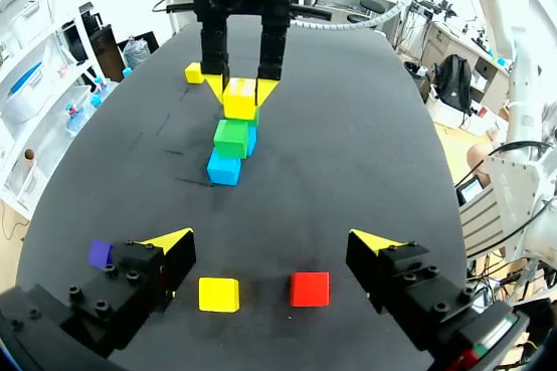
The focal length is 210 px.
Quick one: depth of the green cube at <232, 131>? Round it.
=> ~21 centimetres
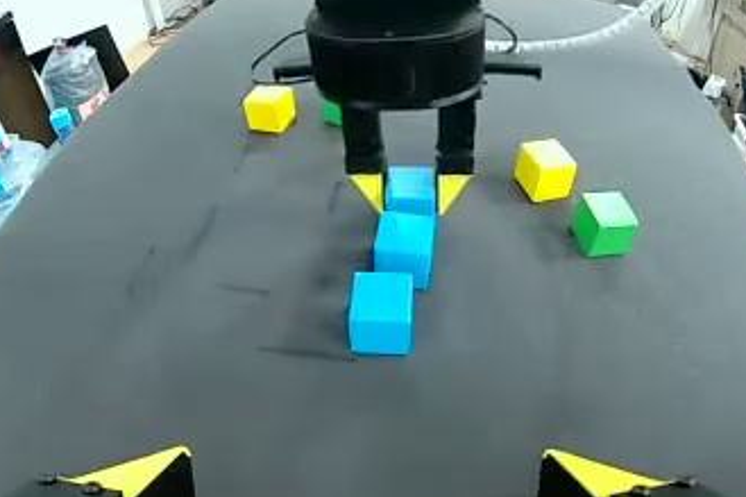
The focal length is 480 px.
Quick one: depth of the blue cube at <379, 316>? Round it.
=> ~23 centimetres
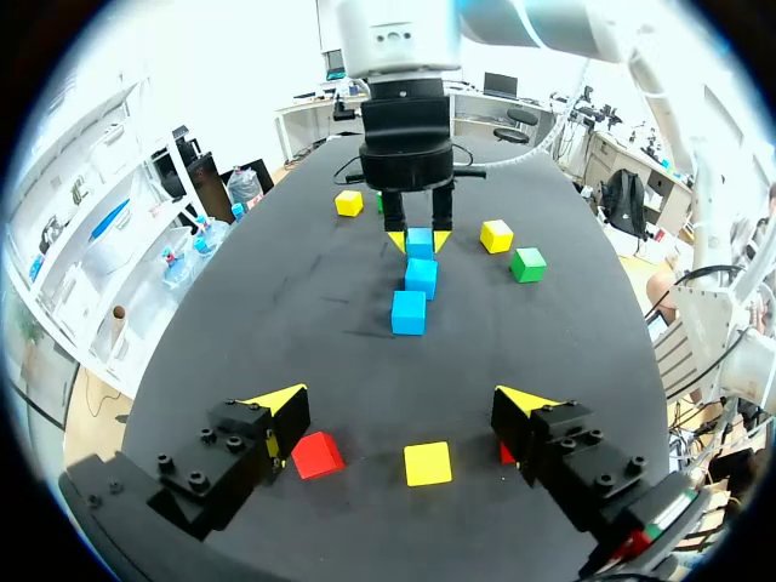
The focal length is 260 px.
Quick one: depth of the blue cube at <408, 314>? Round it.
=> ~23 centimetres
